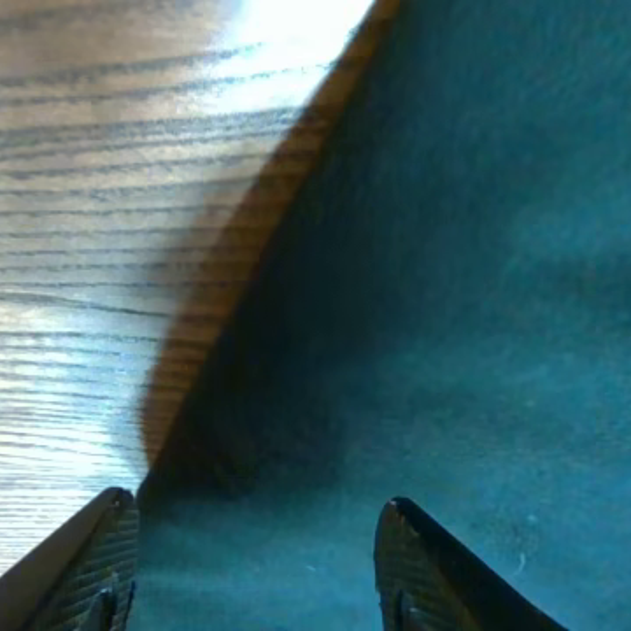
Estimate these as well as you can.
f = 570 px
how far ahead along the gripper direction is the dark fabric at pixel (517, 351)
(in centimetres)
That'd be 7.0 cm.
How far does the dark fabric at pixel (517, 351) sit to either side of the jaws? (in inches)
Estimate: 2.9 in right.
